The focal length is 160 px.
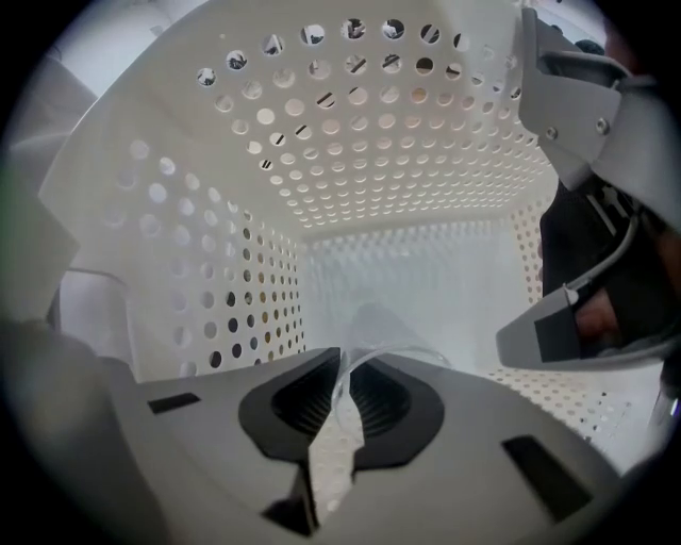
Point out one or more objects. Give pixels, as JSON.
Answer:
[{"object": "clear cup", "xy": [393, 329]}]

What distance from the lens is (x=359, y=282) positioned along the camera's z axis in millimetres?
194

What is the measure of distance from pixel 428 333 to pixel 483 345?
0.300ft

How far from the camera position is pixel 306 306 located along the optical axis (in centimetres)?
19.6

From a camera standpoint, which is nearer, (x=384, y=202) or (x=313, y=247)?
(x=384, y=202)

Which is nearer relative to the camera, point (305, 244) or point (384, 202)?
point (384, 202)

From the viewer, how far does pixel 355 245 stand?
19.7 cm

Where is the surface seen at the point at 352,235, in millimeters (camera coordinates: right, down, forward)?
(11, -43, 199)

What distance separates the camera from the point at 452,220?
0.187 metres

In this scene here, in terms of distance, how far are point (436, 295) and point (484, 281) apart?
0.258 feet

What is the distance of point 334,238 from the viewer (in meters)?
0.200

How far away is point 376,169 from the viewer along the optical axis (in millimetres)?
112

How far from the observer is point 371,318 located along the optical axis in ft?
0.626

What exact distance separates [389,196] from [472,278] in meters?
0.156

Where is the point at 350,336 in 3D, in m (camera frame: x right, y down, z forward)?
(0.008, 0.083, 0.191)

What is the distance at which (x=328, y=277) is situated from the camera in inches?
7.80

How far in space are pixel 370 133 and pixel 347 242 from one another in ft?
0.419
